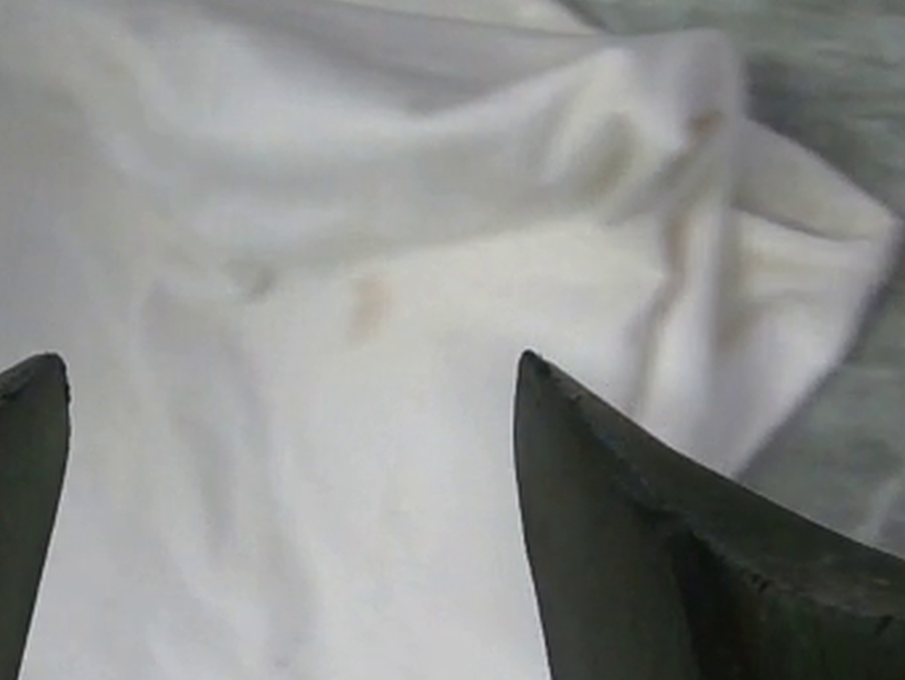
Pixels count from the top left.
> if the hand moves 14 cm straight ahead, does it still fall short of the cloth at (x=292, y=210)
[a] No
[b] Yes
a
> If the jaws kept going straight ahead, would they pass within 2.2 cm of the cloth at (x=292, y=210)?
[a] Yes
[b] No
b
